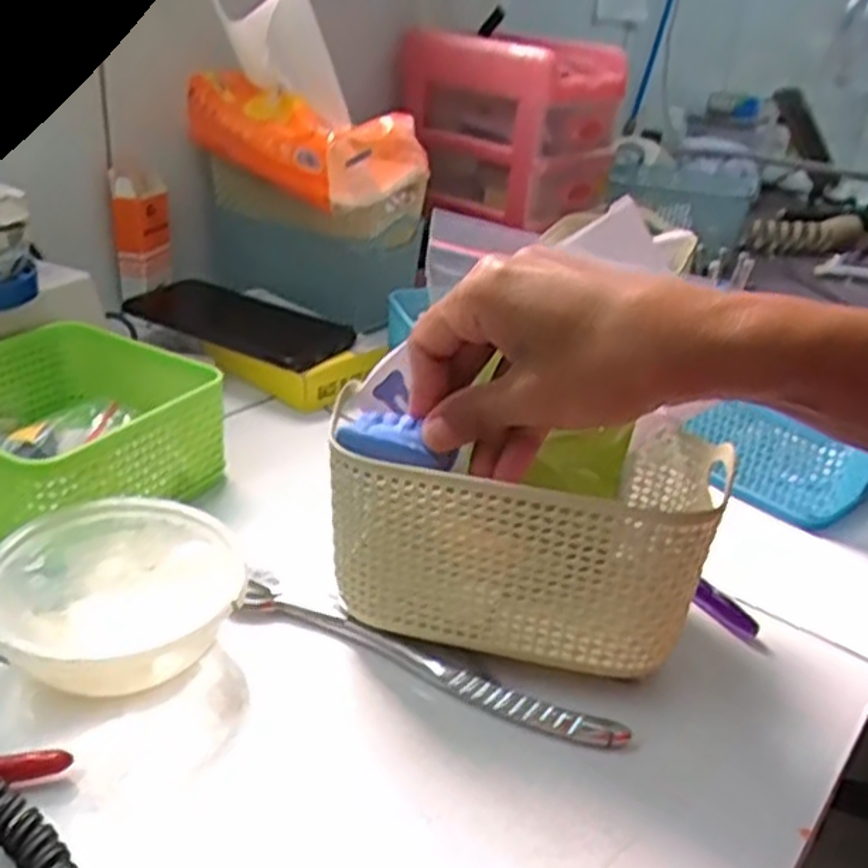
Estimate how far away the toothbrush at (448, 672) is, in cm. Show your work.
Edges: (245, 588), (624, 747)
Physical size across the view ≈ 17.8 cm
Apparent size = sqrt((624 - 245)^2 + (747 - 588)^2) = 411 px
Focal length ≈ 890 px
Depth = focal length * physical size / apparent size = 890 * 17.8 / 411 = 38.5 cm
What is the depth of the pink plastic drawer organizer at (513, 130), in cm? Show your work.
Edges: (399, 88), (627, 88)
Physical size across the view ≈ 21.6 cm
Apparent size = 627 - 399 = 228 px
Depth = focal length * physical size / apparent size = 890 * 21.6 / 228 = 84.3 cm
